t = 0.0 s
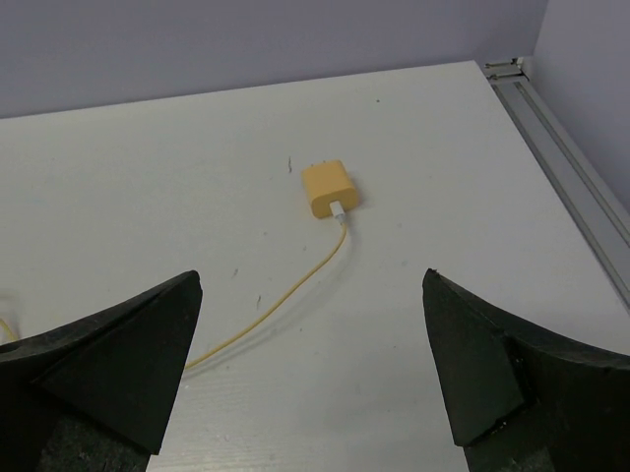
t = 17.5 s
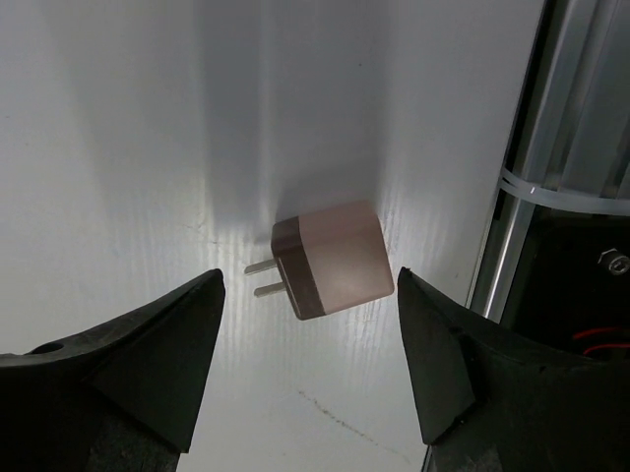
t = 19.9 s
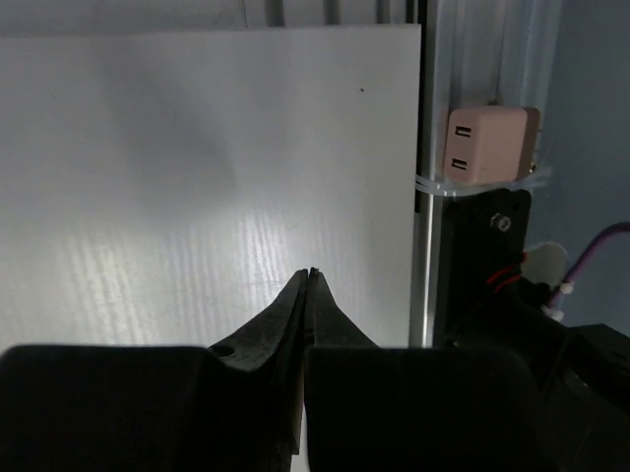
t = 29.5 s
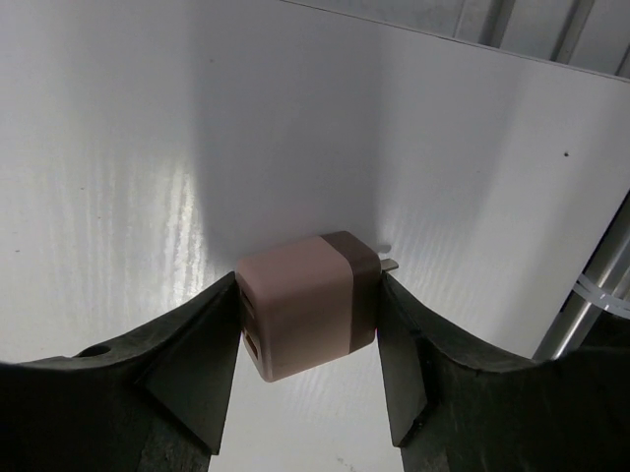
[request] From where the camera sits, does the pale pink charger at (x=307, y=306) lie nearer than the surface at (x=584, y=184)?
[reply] Yep.
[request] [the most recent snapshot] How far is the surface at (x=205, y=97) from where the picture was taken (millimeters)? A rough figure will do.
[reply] 121
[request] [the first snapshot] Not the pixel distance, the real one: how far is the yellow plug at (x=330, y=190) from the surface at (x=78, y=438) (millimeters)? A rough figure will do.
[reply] 280
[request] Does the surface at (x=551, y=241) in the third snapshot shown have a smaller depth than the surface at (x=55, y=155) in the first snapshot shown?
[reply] Yep.
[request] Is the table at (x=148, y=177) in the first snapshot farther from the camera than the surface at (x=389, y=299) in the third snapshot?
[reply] Yep.
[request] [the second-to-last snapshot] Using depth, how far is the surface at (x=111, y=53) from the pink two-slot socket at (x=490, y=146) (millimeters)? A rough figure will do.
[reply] 183
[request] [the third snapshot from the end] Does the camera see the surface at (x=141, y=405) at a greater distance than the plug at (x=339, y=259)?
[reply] Nope.
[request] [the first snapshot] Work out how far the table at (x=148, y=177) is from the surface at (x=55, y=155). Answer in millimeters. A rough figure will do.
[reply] 141
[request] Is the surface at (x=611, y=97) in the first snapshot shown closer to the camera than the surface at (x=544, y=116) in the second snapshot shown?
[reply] Nope.
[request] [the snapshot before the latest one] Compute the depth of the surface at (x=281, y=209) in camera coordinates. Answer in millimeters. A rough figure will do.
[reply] 197
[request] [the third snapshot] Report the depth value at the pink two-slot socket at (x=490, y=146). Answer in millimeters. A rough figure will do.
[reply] 207
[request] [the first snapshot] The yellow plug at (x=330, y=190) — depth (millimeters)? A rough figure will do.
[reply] 339
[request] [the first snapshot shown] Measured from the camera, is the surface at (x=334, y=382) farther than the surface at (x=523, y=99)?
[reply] Nope.
